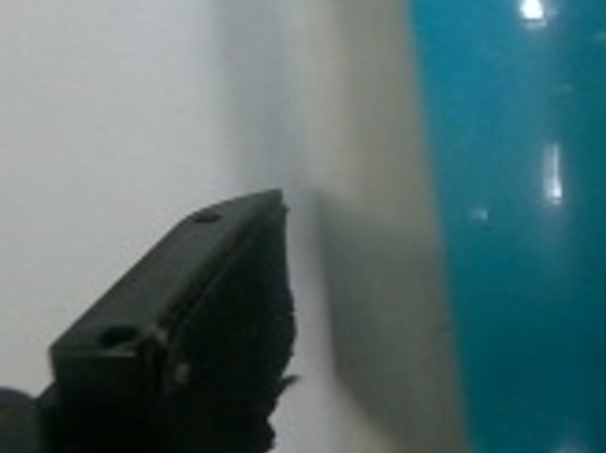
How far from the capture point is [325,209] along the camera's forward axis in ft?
0.396

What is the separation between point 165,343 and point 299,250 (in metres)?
0.054

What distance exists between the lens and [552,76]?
0.058m

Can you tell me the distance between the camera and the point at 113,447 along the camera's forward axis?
69 millimetres

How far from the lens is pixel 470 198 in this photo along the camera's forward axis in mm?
63

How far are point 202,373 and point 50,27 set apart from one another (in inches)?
2.63

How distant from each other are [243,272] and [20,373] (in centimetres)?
6.0

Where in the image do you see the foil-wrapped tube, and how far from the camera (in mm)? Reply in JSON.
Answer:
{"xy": [574, 224], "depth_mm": 59}

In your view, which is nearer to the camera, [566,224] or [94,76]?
[566,224]

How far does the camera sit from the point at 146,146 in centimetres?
12.3

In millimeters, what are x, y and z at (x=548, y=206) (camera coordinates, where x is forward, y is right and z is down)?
(60, 19, -2)

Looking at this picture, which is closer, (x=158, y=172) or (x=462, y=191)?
(x=462, y=191)

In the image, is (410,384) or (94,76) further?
(94,76)

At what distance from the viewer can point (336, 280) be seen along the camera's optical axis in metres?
0.122

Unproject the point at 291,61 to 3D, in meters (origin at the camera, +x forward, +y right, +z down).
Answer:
(0.118, -0.001, -0.024)

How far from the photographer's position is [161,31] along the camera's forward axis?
120 millimetres

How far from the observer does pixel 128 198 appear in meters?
0.124

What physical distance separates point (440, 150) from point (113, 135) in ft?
0.232
